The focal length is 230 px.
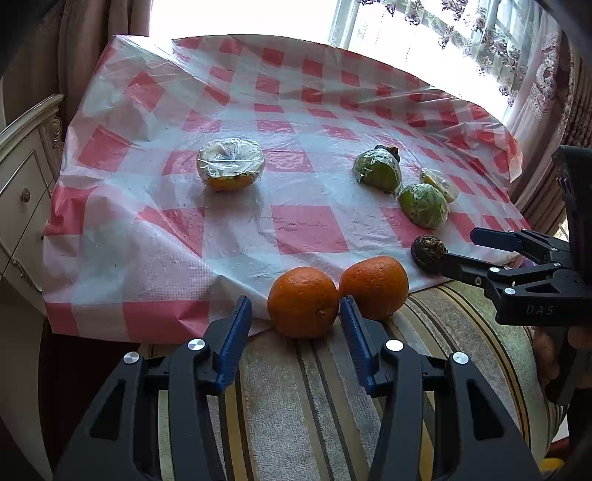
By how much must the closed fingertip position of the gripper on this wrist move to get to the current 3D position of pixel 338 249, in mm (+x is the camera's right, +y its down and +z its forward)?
(33, -31, 51)

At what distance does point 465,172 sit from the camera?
0.416m

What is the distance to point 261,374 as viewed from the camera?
109 millimetres

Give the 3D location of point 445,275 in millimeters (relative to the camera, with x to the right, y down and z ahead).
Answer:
(123, 25, 159)

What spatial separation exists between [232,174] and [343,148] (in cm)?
20.2

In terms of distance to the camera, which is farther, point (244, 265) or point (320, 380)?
point (244, 265)

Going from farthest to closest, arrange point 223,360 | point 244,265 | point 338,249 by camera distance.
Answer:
point 338,249
point 244,265
point 223,360

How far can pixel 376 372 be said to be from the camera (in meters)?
0.065

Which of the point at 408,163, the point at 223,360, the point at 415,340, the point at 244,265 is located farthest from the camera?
the point at 408,163

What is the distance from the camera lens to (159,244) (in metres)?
0.120

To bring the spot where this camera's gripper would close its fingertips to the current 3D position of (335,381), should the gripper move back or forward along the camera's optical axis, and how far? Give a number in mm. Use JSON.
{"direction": "back", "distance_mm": 27}

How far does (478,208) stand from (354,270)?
13.44 inches

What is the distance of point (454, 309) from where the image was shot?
14.0 centimetres

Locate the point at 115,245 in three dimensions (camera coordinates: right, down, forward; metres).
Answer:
(-0.117, 0.000, 0.113)

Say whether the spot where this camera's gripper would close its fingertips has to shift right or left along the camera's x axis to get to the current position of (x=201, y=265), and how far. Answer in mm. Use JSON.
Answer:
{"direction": "left", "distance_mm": 54}

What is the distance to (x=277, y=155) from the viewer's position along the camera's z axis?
0.262m

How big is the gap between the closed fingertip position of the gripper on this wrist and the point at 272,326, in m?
0.021

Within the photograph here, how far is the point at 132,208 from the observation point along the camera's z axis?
138mm

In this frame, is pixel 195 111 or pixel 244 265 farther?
pixel 195 111

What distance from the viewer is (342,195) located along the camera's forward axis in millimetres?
231

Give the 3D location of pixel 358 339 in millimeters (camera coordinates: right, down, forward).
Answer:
(24, 36, 82)

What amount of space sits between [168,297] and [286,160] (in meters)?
0.209

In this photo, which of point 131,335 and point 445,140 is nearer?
point 131,335

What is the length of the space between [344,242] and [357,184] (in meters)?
0.098

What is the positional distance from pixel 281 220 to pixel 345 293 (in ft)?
0.295

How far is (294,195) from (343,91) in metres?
0.490

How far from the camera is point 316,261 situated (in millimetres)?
169
